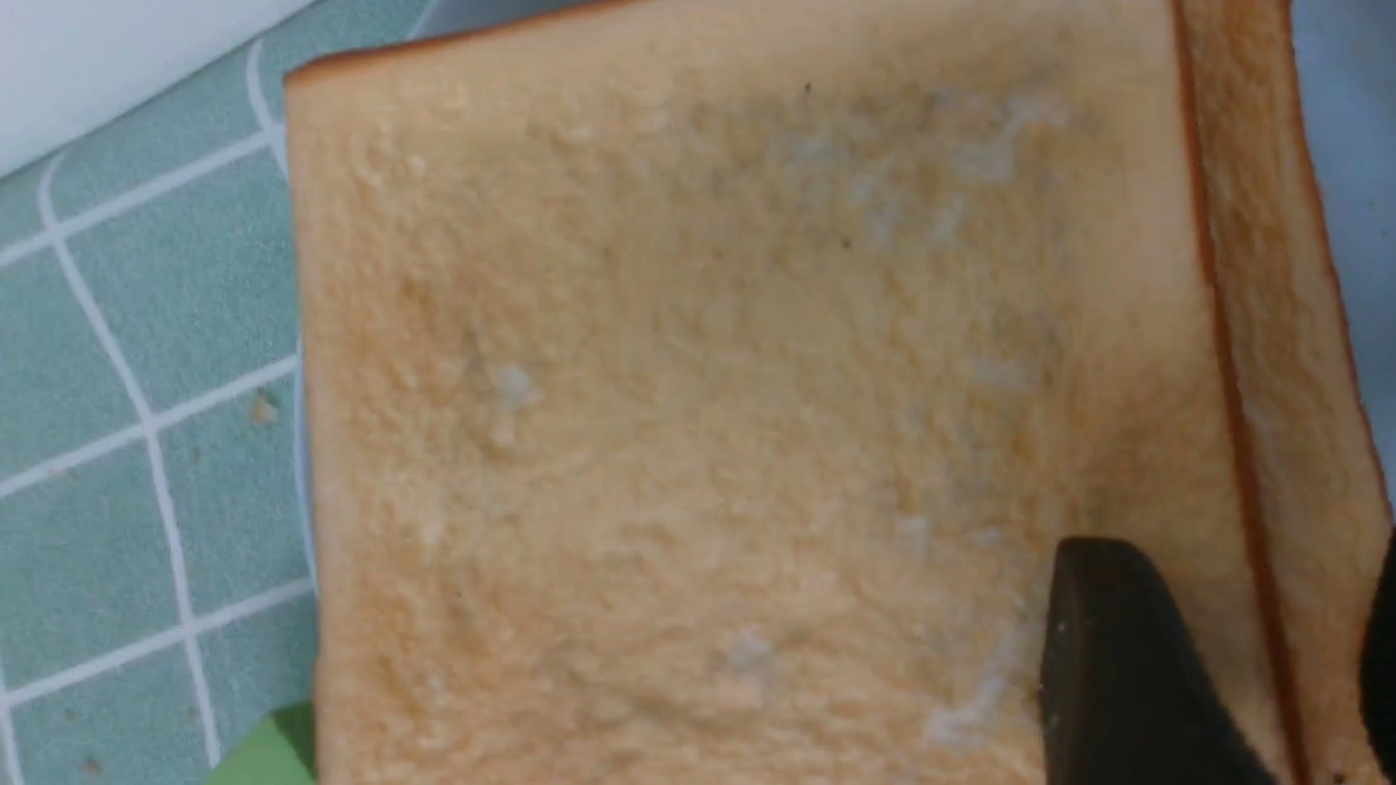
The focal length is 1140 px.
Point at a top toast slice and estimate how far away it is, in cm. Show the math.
Position in the image: (756, 383)
Opposite edges: (305, 375), (1345, 323)
Apparent size = sqrt((1345 - 305)^2 + (375 - 323)^2) = 1041 px
True size: about 12.3 cm
Depth = focal length * true size / apparent size = 1140 * 12.3 / 1041 = 13.5 cm
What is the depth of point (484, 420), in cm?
14.0
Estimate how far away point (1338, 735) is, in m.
0.112
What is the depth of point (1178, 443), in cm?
12.0
